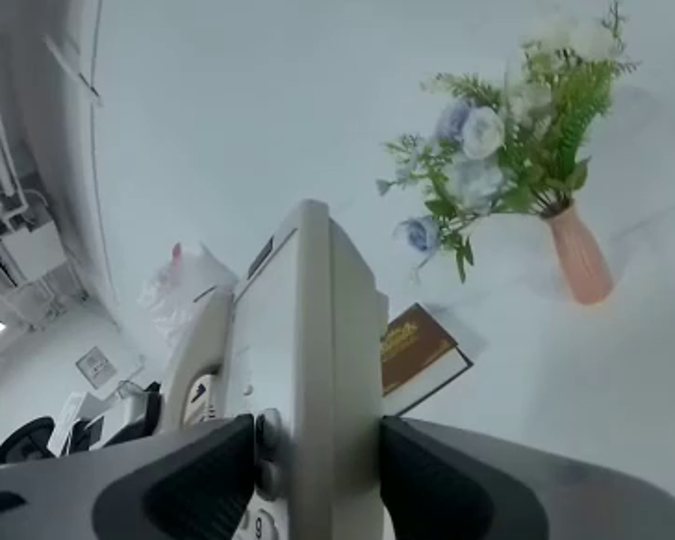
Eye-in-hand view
Q1. depth of the surface at column 451, row 288
Give it in cm. Round it.
A1. Looking through the camera, the surface at column 451, row 288 is about 55 centimeters away.

Q2. does the surface at column 414, row 38 sit closer to the lens than the surface at column 282, row 483 does
A2. no

Q3. Which is further off, the surface at column 499, row 245 or the surface at column 149, row 86?
A3. Looking at the surface at column 499, row 245 and the surface at column 149, row 86, the one further back is the surface at column 149, row 86.

Q4. what is distance of the surface at column 75, row 251 to the camera
Give it in cm. Round it.
A4. The z-distance from the camera to the surface at column 75, row 251 is 272 centimeters.

